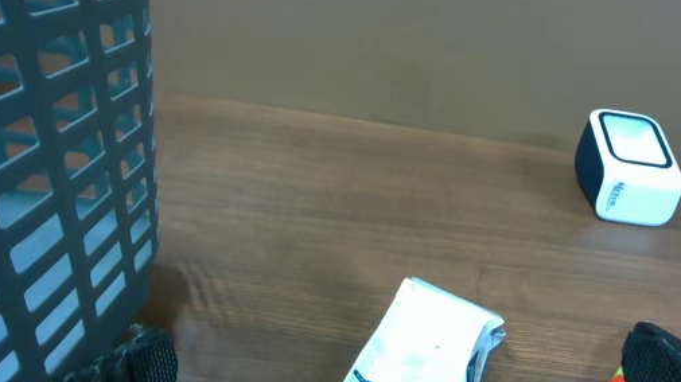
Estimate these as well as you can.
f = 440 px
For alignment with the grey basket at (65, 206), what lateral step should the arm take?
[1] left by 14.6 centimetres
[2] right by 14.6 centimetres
[1] left by 14.6 centimetres
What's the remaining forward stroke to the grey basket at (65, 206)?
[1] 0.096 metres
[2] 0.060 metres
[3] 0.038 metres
[1] 0.096 metres
